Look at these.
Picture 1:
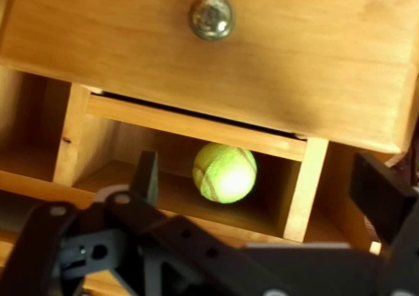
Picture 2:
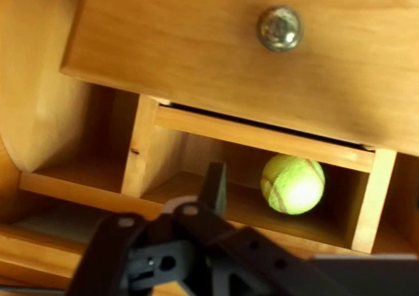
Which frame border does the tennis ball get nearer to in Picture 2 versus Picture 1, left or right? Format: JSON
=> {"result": "right"}
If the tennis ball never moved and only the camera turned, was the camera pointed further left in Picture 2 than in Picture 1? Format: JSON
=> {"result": "yes"}
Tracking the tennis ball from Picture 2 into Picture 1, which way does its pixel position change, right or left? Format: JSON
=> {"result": "left"}
